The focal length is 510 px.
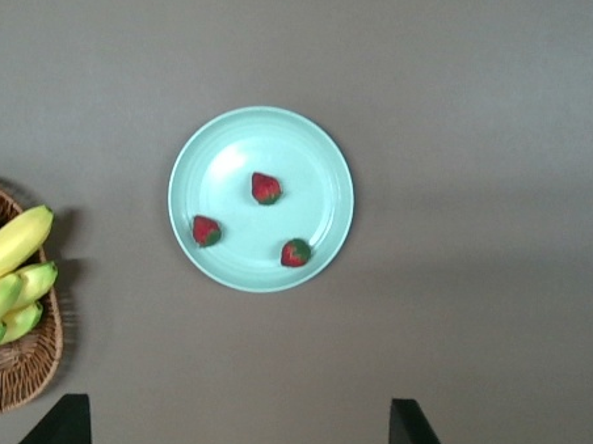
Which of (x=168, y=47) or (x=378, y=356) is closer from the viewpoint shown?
(x=168, y=47)

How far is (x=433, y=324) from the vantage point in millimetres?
591

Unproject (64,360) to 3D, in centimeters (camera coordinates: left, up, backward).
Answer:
(27.7, -16.6, -58.8)

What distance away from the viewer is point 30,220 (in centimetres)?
50.6

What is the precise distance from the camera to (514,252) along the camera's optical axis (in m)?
0.583

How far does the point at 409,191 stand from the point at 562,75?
0.202 m

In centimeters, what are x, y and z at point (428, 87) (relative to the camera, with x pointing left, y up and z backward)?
(-14.1, 14.5, -55.7)

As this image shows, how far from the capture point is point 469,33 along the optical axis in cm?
55.1

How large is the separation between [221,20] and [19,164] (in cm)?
27.6

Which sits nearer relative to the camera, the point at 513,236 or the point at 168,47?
the point at 168,47

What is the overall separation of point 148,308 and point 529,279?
0.438 metres

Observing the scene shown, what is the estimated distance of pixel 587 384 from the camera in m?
0.605

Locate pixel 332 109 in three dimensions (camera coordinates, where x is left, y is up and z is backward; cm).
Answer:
(-3.8, 12.2, -55.8)

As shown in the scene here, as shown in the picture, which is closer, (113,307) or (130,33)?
(130,33)

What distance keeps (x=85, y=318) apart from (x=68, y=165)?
179 mm

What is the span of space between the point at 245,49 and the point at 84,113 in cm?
19.1

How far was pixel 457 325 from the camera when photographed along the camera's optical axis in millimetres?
592

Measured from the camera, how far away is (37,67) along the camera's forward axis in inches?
21.40

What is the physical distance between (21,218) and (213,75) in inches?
9.84

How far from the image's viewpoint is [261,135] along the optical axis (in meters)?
0.554

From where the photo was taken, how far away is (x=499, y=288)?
0.588 meters
